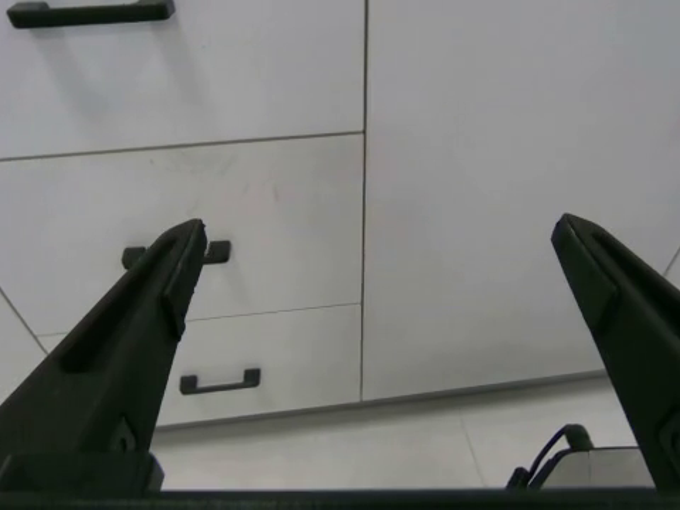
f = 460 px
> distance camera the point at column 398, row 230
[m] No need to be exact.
About 0.48 m from the camera.
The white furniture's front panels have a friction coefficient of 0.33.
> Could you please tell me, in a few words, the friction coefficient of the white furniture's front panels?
It is 0.33
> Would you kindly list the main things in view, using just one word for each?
Drawers, handles, floor, gripper
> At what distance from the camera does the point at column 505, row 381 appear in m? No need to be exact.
Its depth is about 0.69 m.
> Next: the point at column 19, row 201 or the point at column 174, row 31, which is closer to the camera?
That's the point at column 174, row 31.
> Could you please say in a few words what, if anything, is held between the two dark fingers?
Nothing at all
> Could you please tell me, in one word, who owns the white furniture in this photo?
Unknown
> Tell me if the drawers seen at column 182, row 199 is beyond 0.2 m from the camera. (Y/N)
Y
